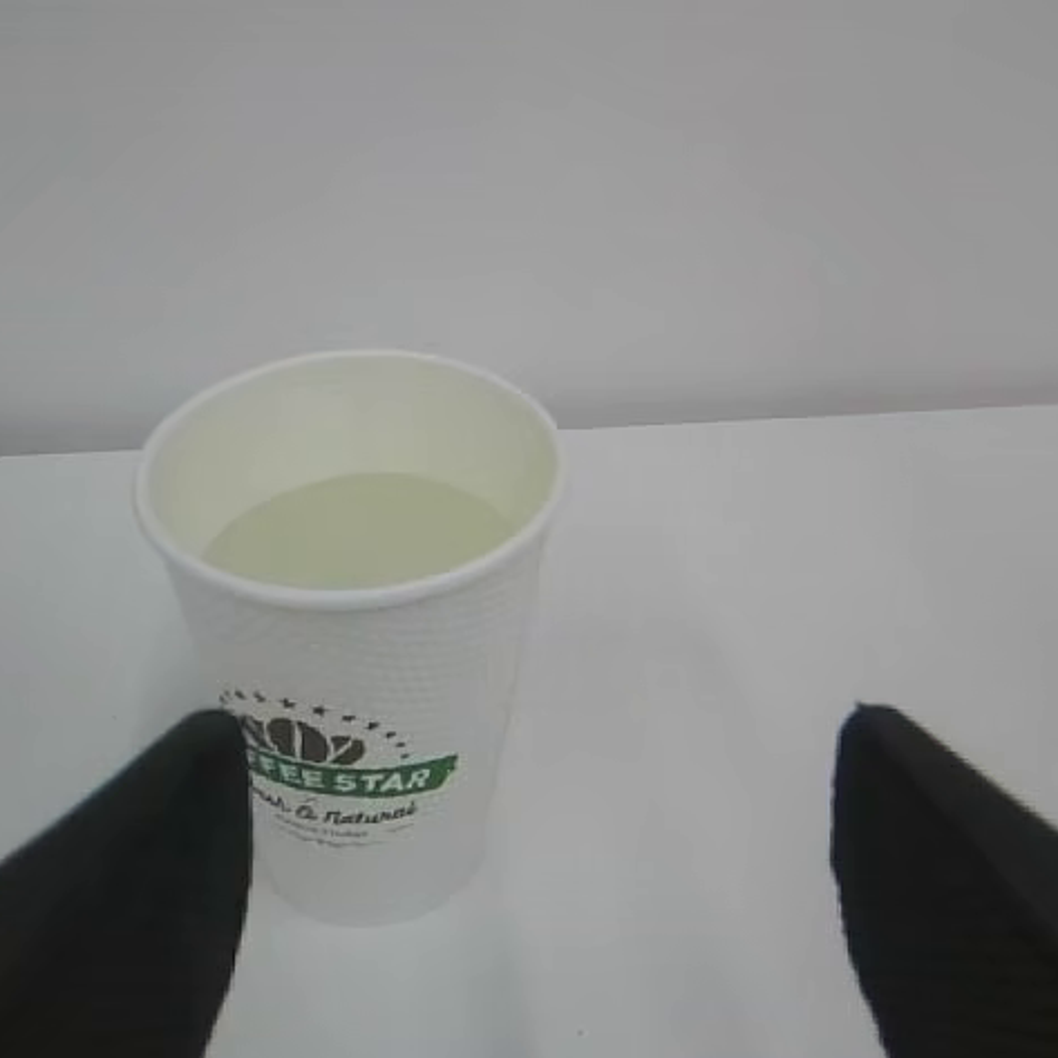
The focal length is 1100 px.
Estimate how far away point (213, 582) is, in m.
0.187
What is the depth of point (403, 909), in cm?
26.0
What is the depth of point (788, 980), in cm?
25.3
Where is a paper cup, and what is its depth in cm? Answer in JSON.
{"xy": [370, 694], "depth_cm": 20.3}
